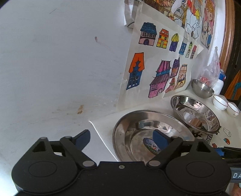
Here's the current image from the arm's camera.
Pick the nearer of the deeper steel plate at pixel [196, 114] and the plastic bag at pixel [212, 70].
the deeper steel plate
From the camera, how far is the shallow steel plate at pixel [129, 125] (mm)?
191 mm
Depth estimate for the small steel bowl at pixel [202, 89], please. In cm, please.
38.4 cm
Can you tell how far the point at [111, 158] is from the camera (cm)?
16.1 cm
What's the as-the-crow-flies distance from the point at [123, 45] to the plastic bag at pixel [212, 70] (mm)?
555 mm
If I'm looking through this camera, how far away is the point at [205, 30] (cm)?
33.0 cm
